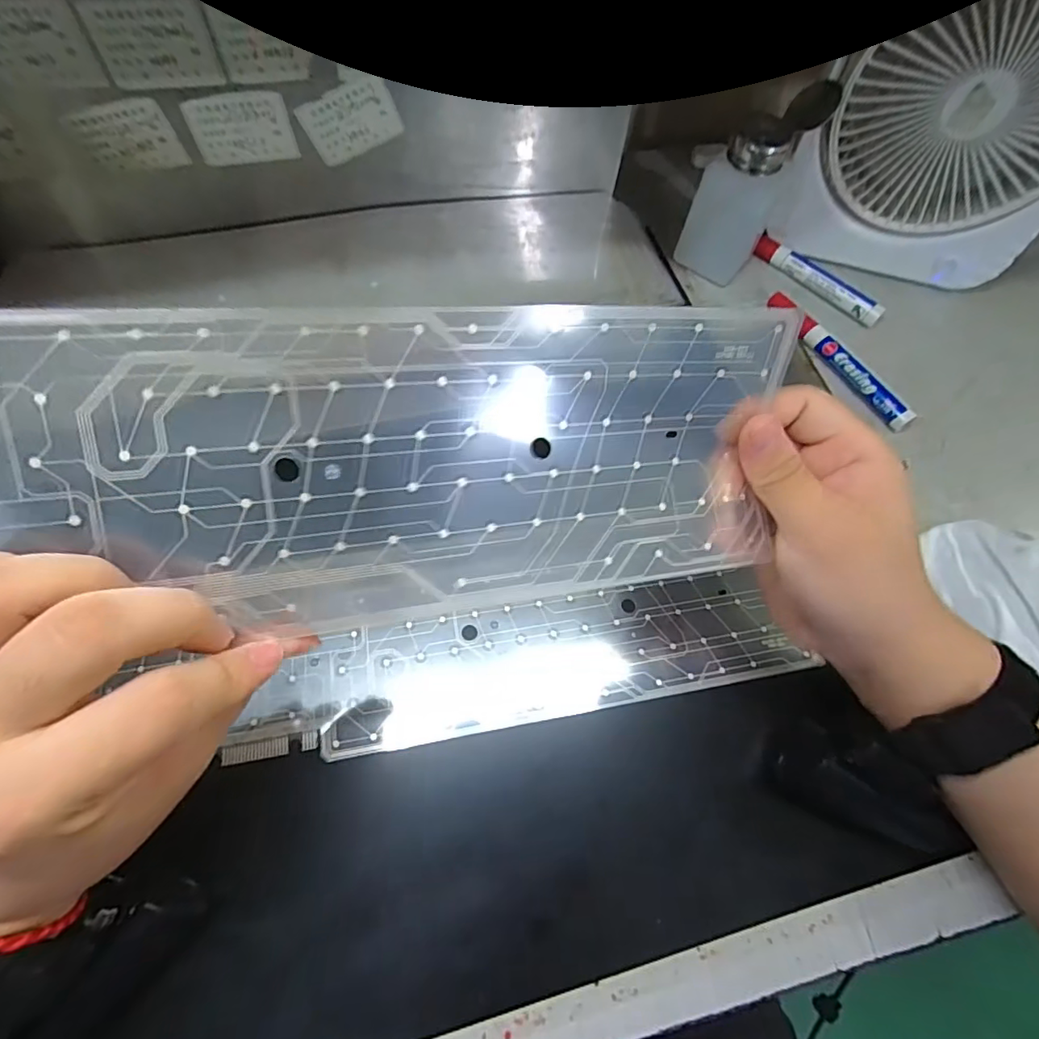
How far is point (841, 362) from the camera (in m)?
0.397
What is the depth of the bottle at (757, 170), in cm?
40.1
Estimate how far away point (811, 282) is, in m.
0.433
